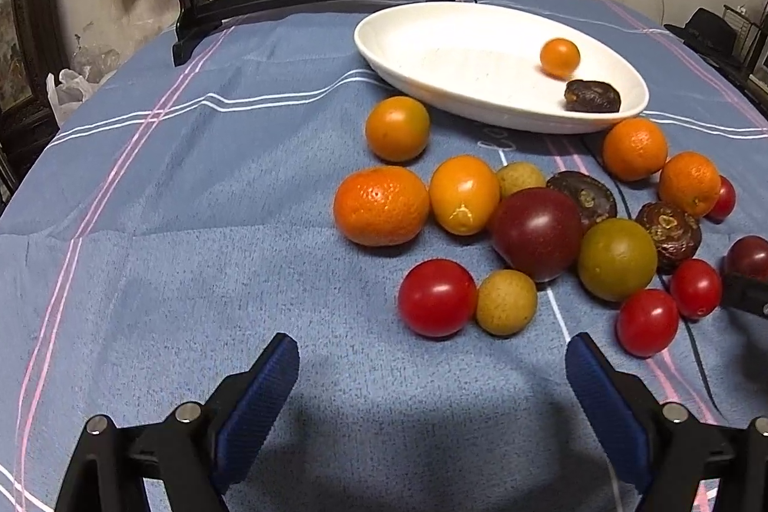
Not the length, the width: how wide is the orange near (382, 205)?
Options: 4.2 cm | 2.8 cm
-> 4.2 cm
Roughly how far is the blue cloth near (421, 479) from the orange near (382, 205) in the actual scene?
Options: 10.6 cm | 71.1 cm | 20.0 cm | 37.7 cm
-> 10.6 cm
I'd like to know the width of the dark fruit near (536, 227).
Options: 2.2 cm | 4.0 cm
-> 4.0 cm
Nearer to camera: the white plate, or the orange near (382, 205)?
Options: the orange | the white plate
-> the orange
